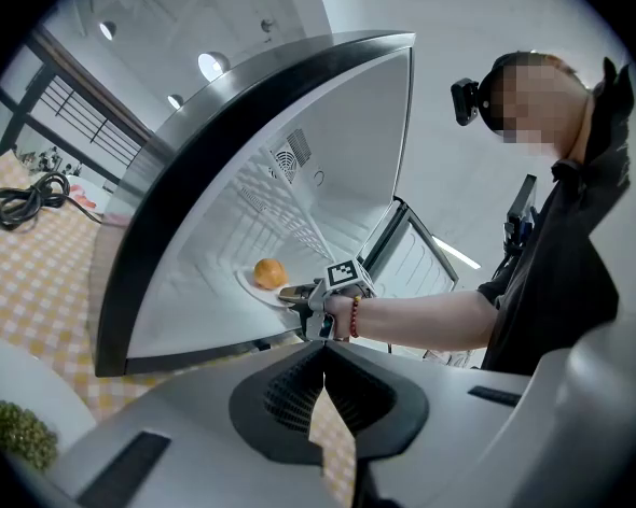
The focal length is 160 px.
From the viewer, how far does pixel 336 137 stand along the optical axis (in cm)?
32.6

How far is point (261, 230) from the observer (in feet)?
1.31

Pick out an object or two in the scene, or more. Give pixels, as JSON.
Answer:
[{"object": "coiled black cable", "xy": [24, 198]}]

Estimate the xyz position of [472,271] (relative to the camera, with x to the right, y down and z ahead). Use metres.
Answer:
(4.324, 0.463, 3.502)

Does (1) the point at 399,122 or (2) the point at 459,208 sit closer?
(1) the point at 399,122

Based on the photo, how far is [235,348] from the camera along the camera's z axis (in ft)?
0.57

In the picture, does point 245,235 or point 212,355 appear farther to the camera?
point 245,235

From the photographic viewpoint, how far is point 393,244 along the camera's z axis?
42.2 centimetres

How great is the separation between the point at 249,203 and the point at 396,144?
327 millimetres

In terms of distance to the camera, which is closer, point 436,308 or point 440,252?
point 436,308

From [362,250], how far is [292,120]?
352 millimetres

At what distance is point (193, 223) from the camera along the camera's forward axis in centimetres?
7.1

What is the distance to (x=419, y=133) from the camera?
2054 mm

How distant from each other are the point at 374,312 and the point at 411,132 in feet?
10.47

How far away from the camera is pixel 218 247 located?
32.0 cm

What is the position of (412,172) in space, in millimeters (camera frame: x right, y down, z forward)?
(1853, -1628, 2774)

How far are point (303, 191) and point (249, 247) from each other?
0.21m

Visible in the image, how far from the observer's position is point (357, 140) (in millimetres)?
307
